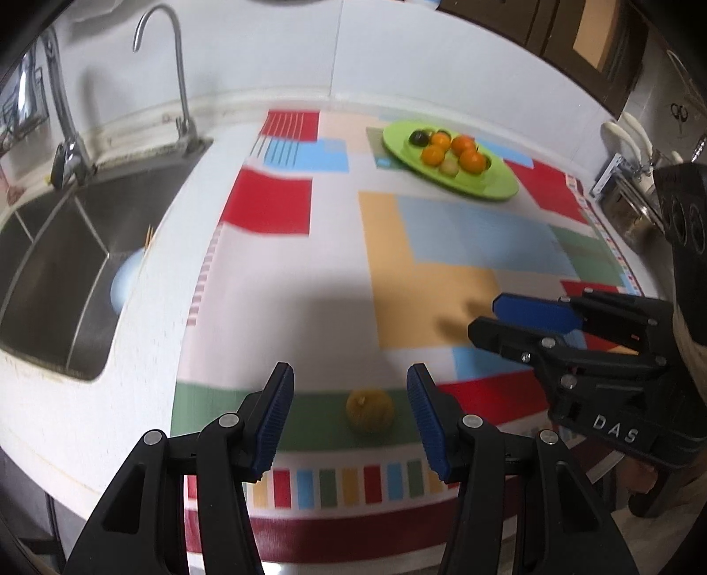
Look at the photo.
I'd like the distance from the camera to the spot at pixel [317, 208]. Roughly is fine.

around 10 inches

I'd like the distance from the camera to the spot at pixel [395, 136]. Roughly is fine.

around 14 inches

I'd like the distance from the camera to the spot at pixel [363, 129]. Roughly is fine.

around 15 inches

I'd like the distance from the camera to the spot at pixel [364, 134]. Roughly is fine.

around 15 inches

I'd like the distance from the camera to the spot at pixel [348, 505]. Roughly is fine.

around 5 inches

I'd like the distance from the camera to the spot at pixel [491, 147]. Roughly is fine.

around 17 inches

